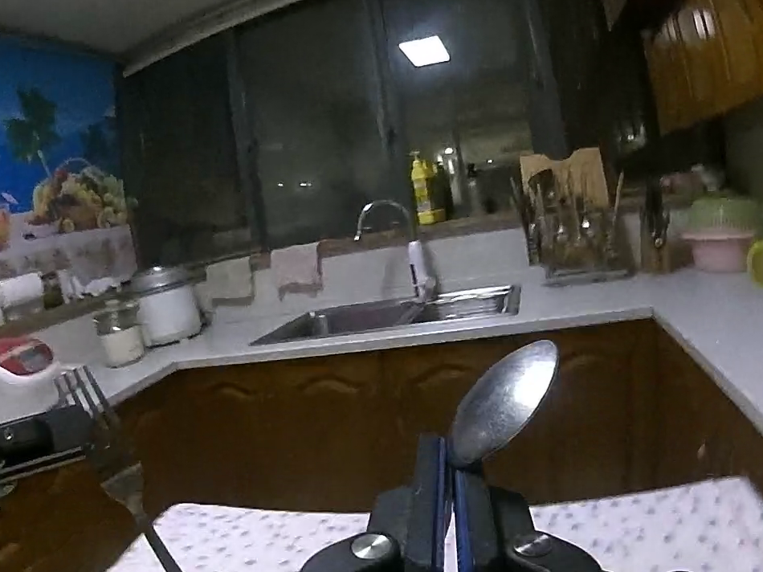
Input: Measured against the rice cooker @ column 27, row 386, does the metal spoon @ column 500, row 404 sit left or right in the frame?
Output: Right.
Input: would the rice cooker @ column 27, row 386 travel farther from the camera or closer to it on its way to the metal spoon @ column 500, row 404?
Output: Closer.
